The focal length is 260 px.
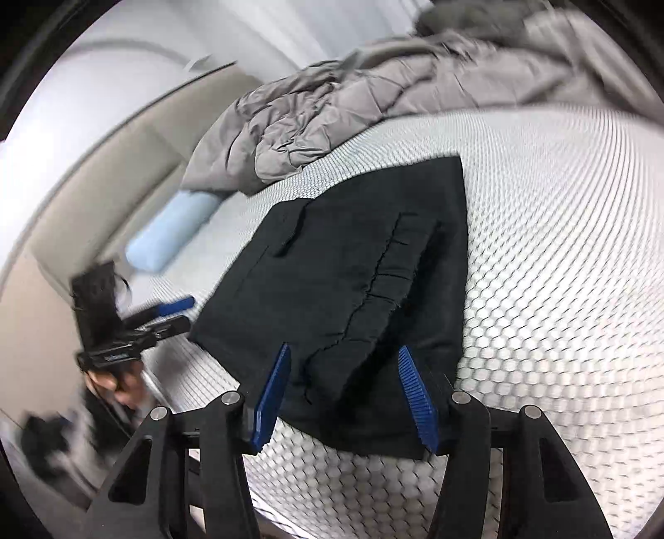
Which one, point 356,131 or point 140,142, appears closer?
point 356,131

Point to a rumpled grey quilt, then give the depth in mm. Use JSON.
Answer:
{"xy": [332, 108], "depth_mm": 562}

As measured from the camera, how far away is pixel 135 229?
92.5 cm

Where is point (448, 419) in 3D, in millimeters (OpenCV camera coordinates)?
(35, 43, 65)

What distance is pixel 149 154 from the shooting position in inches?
38.11

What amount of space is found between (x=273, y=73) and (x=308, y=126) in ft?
5.262

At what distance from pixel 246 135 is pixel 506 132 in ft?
2.550

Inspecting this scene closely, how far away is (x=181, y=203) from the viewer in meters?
0.796

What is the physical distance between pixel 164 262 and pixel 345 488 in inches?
32.95

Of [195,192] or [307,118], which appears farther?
[195,192]

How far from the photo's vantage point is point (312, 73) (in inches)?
25.33

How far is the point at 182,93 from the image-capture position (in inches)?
42.34

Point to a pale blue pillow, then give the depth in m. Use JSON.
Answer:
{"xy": [174, 232], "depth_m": 0.739}

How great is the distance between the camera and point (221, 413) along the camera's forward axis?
0.221 ft

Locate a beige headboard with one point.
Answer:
[104,166]

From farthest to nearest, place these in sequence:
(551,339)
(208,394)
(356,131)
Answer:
(356,131), (208,394), (551,339)

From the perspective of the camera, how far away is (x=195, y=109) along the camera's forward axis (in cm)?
115.7

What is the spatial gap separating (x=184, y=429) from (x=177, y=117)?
1709 millimetres

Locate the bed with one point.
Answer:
[560,257]

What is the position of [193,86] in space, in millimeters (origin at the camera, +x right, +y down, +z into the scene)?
(-957, -1327, 1126)

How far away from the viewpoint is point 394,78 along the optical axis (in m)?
0.461
